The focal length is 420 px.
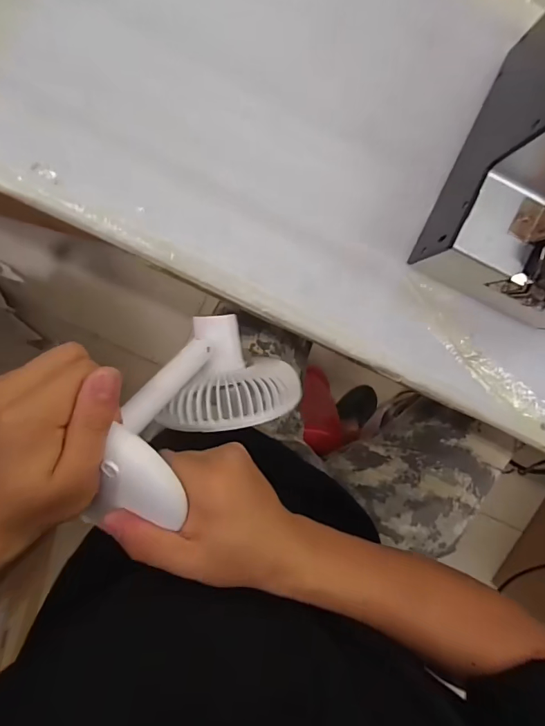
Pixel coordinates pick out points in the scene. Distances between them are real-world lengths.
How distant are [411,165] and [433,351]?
0.488 ft

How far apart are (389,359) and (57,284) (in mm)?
990

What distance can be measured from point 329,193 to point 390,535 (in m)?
0.399

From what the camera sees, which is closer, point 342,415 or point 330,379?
point 342,415

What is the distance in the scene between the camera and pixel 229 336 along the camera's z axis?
0.354 m

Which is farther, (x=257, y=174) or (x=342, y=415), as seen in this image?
(x=342, y=415)

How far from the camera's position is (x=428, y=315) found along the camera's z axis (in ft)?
1.133

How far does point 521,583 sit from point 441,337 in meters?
0.887

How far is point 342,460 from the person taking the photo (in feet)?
1.880

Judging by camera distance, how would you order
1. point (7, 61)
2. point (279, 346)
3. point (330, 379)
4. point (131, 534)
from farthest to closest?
point (330, 379), point (279, 346), point (7, 61), point (131, 534)

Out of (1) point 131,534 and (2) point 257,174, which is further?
(2) point 257,174

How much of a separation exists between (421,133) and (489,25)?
9.5 centimetres

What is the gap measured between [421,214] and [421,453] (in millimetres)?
329

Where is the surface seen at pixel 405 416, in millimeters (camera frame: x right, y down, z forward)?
(190, 76, 597)

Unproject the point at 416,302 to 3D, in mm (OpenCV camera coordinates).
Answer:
(118, -50, 343)

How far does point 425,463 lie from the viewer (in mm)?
539

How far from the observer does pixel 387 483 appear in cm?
53.4

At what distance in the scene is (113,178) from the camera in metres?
0.319

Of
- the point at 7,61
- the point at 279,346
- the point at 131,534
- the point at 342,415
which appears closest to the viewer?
the point at 131,534

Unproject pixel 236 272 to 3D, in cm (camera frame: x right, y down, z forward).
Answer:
(-2.9, -7.1, 32.9)

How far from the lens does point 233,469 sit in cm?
25.8

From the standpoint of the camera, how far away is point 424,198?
33.1cm

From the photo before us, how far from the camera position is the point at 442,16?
0.320m
